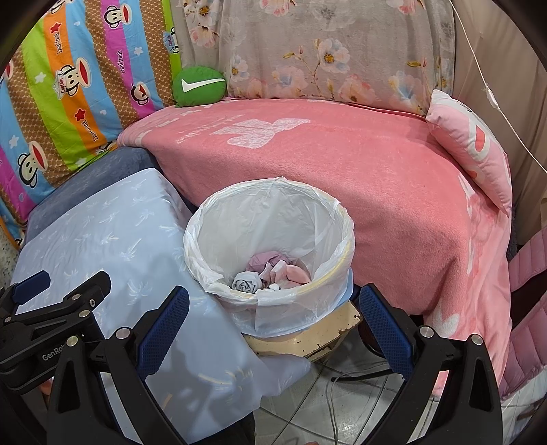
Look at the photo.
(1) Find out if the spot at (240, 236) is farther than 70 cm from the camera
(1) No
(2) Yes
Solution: (1)
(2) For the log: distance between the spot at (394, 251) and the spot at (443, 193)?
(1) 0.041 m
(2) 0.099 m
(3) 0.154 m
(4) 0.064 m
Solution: (3)
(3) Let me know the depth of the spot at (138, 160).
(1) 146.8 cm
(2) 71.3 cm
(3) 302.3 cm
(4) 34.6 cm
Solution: (2)
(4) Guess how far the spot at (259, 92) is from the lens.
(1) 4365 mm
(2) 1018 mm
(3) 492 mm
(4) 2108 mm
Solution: (2)
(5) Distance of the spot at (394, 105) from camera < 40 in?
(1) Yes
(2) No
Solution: (1)
